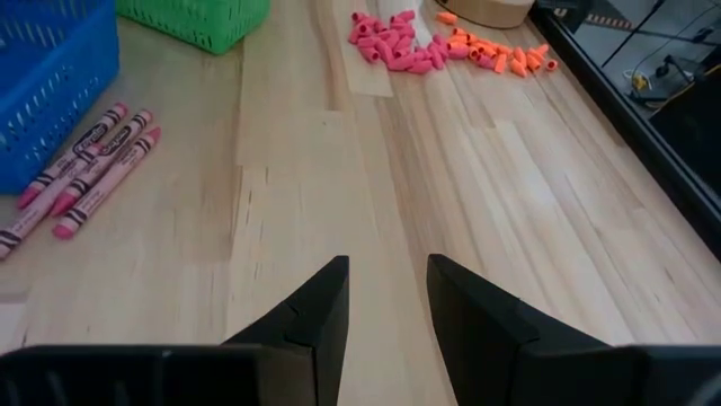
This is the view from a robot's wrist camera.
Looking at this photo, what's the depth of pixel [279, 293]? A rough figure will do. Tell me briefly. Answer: Close to 203 millimetres.
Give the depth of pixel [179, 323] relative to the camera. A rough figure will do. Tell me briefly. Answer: The depth is 183 millimetres.
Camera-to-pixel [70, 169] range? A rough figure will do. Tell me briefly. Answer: 211 millimetres or so.
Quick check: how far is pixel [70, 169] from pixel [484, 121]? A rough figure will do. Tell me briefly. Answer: That's roughly 322 millimetres.
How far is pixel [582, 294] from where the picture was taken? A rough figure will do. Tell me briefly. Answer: Close to 250 millimetres.
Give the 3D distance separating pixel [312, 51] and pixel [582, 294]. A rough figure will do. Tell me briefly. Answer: My estimate is 305 millimetres.
